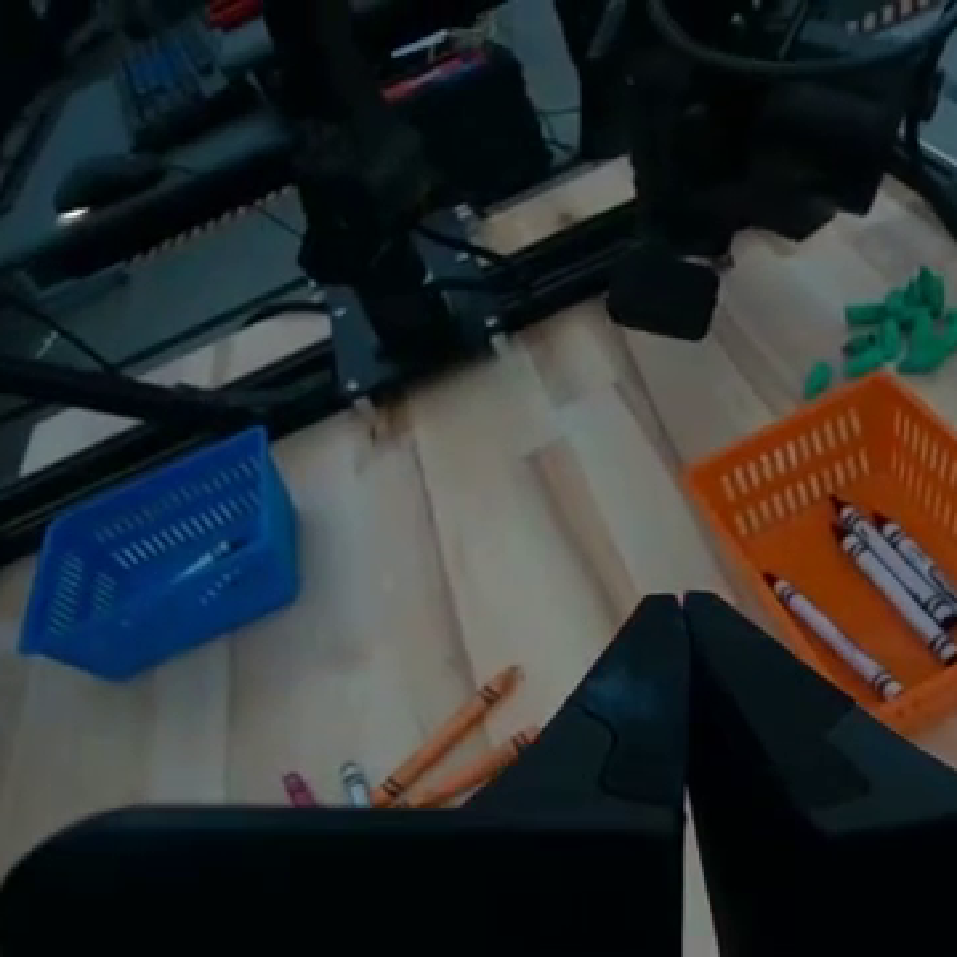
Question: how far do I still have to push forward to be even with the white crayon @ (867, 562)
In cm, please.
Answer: ~26.7 centimetres.

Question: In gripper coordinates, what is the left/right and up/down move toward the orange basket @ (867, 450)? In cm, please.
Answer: Right 12.8 centimetres and down 8.1 centimetres.

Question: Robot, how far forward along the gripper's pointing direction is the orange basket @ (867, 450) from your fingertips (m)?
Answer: ~0.315 metres.

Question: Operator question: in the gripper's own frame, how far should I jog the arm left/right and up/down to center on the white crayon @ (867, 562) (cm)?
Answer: Right 11.8 centimetres and down 12.0 centimetres.

